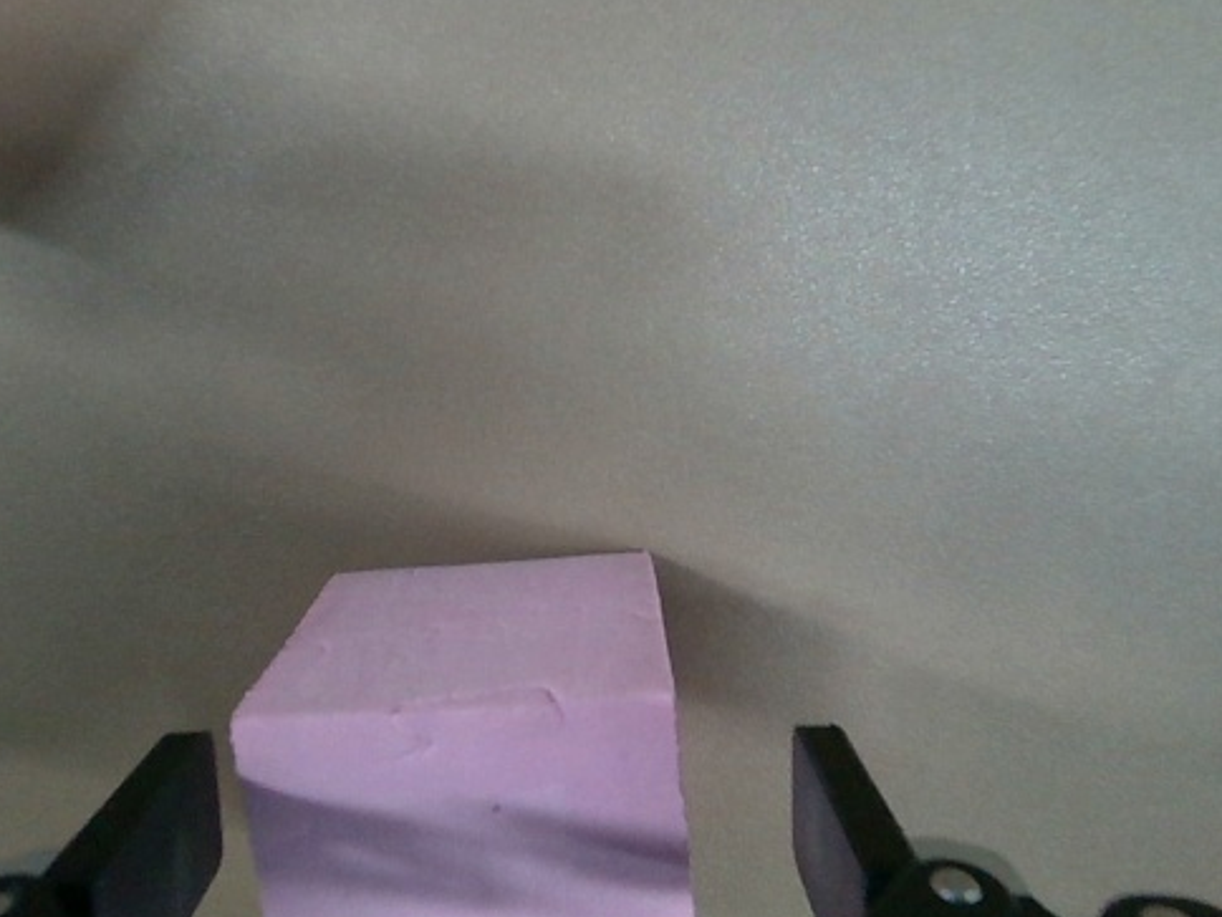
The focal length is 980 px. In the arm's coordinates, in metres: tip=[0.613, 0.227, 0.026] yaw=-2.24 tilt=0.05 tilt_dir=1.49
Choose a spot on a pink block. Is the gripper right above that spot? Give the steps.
Pink block: pixel (455, 743)
Going straight down, the gripper lands at: (506, 743)
Error right in the image ≈ -0.004 m
Error up in the image ≈ 0.015 m
Image right, in the arm's axes = (cos(yaw), sin(yaw)) = (cos(-2.24), sin(-2.24)) = (-0.620, -0.784)
Image up, in the arm's axes = (-sin(yaw), cos(yaw)) = (0.784, -0.620)
Move = error right · image right + error up · image up = -0.004 · (-0.620, -0.784) + 0.015 · (0.784, -0.620) = (0.014, -0.006) m
New position = tip + move = (0.613, 0.227) + (0.014, -0.006) = (0.627, 0.221) m
Length of the move = √(0.014² + (-0.006)²) = 0.015 m
Lined up (within 0.02 m)? 0.015 < 0.02, so yes
